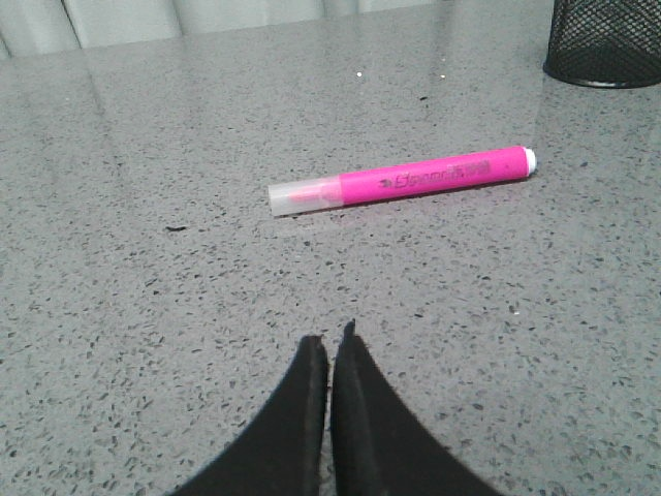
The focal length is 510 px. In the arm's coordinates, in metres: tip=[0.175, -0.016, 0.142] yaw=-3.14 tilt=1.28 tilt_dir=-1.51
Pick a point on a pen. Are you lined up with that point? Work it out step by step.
Pen: at (514, 162)
Spot straight below the gripper: (351, 468)
Gap right in the picture: about 0.084 m
Gap up in the picture: about 0.144 m
Picture right, in the arm's axes = (cos(yaw), sin(yaw)) = (cos(-3.14), sin(-3.14)) = (-1.000, -0.002)
Picture up, in the arm's axes = (-sin(yaw), cos(yaw)) = (0.002, -1.000)
Move = gap right * picture right + gap up * picture up = 0.084 * (-1.000, -0.002) + 0.144 * (0.002, -1.000) = (-0.084, -0.144) m
New position = tip + move = (0.175, -0.016) + (-0.084, -0.144) = (0.091, -0.160) m
Distance to move = sqrt((-0.084)^2 + (-0.144)^2) = 0.167 m
Lined up (within 0.02 m)? 0.167 >= 0.02, so no
